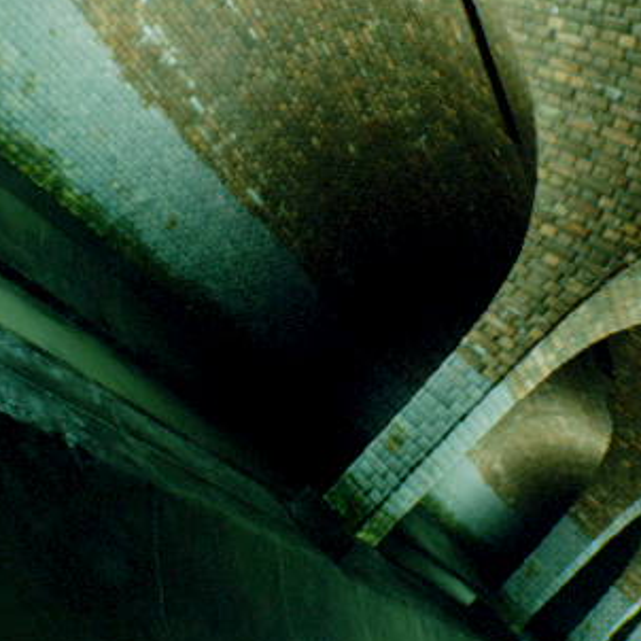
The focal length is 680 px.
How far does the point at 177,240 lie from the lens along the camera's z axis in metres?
8.97

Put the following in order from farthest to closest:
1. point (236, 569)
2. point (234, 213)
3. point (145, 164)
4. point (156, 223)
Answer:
point (234, 213), point (156, 223), point (145, 164), point (236, 569)

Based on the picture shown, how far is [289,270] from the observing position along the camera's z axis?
10467 mm

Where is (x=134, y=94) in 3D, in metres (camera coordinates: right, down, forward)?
(-2.14, -2.59, 7.57)

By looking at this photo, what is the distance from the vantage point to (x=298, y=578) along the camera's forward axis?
14.4 feet

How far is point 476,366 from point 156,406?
329 cm

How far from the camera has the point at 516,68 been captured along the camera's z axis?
248 inches

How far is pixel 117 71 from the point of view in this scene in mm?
7317

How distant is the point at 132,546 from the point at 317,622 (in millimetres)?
1820

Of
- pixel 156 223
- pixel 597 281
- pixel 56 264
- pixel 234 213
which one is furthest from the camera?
pixel 234 213

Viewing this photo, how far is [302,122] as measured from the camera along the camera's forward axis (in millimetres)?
8849

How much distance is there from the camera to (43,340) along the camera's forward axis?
561 centimetres

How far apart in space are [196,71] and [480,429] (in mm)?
5194

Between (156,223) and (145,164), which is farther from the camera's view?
(156,223)

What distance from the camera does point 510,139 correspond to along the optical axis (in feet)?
25.0

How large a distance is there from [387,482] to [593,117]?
3200 millimetres

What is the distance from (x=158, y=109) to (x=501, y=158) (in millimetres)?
4116

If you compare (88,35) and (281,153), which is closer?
(88,35)

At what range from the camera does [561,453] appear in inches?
750

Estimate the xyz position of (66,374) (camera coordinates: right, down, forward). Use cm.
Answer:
(-138, 29, 363)

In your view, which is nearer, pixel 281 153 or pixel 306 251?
pixel 281 153

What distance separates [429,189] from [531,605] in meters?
5.82

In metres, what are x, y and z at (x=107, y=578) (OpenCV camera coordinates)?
(-0.88, 1.05, 2.78)
